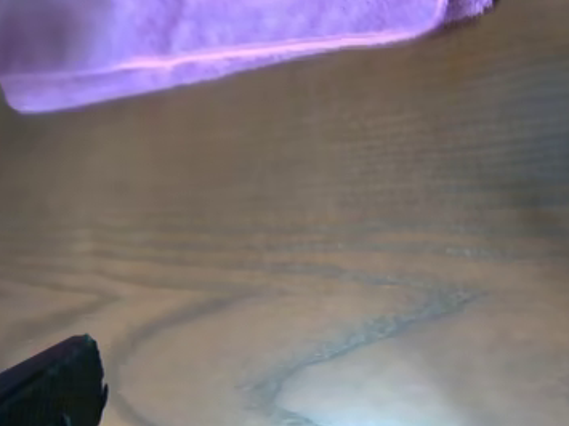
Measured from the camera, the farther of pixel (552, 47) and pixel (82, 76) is pixel (82, 76).
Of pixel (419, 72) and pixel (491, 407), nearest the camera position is pixel (491, 407).
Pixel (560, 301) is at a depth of 18.4 cm.
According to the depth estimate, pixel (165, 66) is 28.4 cm from the camera.
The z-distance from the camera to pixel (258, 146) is 26.6 cm.
